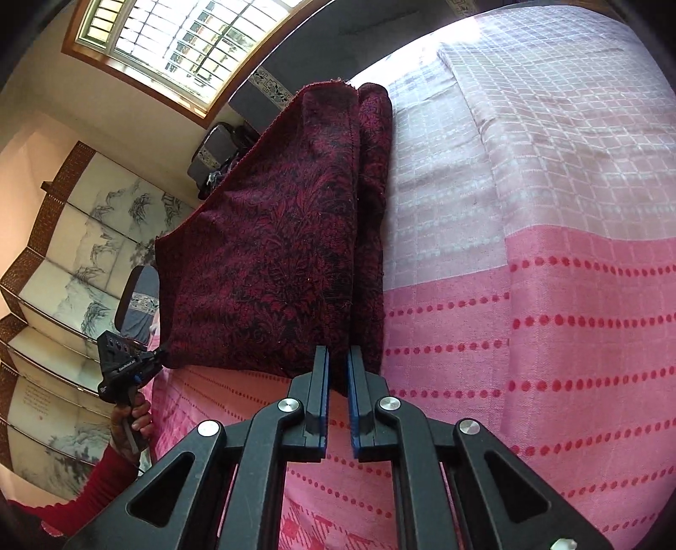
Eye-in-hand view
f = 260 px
**Question:** Find the real distance, not the image one, between the point at <167, 257> and the point at <364, 78>. Answer in cm. Digits only.
**Answer:** 43.7

**Question:** depth from camera for the point at <295, 455>
Answer in cm. Digits only.
**Answer:** 6.3

**Question:** Which is farther away in this picture, the point at <167, 257> or the point at <328, 171>?
**Answer:** point at <167, 257>

**Question:** Quick check: how far is the point at <260, 374> from the point at <328, 171>? Answer in cm. Digits only.
**Answer:** 14.3

